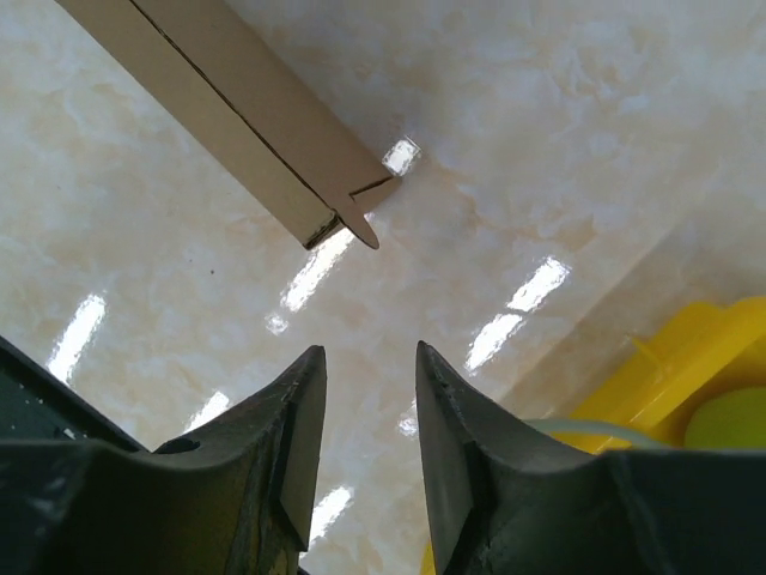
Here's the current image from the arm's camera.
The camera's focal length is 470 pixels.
<question>Would taping a card over the left half of the image leave the box located at <189, 50> mostly uncovered?</question>
<answer>no</answer>
<question>If this photo were rotated a quarter turn clockwise, which part would the yellow tray located at <706, 353> end up in, bottom or top?</question>
<answer>bottom</answer>
